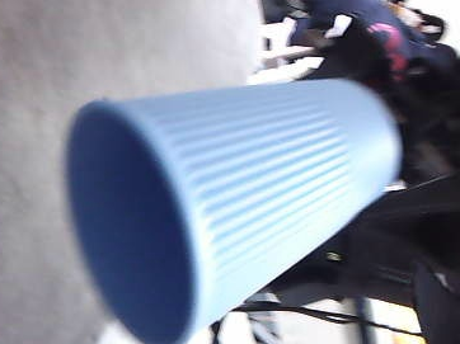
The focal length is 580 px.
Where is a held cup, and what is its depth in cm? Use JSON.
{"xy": [224, 205], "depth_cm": 14.1}
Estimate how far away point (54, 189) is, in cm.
33.9
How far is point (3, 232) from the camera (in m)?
0.29
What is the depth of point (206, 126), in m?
0.15
